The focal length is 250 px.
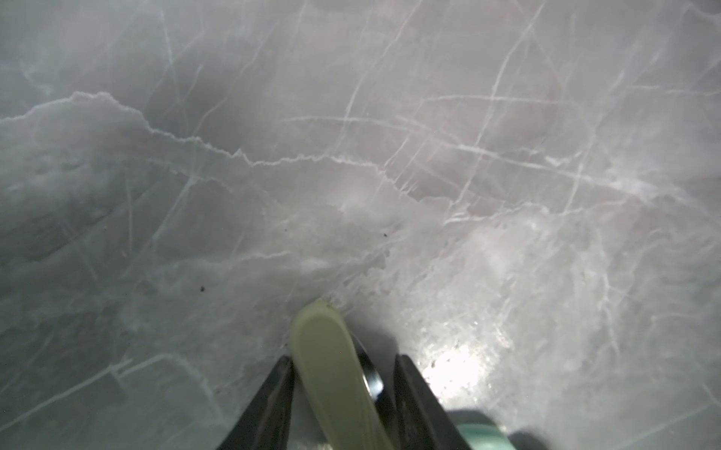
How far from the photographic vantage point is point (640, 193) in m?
0.096

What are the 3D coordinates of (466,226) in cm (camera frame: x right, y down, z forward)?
(4.5, 0.0, 9.6)

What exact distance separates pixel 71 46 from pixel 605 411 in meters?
0.243

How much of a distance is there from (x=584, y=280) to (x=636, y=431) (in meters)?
0.053

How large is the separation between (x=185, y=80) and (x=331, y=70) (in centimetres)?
5.8

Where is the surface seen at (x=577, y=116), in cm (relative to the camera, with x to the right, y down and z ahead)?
(8.9, -4.0, 9.7)

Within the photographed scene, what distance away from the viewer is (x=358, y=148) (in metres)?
0.098

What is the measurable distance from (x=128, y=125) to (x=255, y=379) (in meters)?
0.104

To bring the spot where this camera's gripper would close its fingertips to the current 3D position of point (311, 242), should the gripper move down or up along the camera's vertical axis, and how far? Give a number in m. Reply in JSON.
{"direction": "up", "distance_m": 0.045}

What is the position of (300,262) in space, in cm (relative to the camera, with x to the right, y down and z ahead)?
(-1.8, 1.3, 9.5)

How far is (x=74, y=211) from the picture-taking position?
0.097m

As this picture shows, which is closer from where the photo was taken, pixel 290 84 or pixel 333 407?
pixel 333 407

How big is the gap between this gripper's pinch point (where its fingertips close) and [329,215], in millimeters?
55

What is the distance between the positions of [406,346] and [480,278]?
37mm

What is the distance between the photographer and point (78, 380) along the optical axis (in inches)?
3.66

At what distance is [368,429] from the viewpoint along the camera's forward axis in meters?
0.079

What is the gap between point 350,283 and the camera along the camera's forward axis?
94 mm

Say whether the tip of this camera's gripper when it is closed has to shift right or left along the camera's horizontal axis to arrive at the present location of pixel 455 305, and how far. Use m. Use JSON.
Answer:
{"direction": "right", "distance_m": 0.040}

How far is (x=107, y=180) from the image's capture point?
9.8 centimetres

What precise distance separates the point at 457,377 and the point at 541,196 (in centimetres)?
7.1

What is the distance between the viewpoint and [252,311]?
0.308 ft

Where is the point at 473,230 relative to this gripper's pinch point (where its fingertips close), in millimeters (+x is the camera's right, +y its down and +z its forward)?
(47, -49, 0)

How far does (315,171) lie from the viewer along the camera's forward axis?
0.097m

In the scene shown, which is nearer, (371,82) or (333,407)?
(333,407)
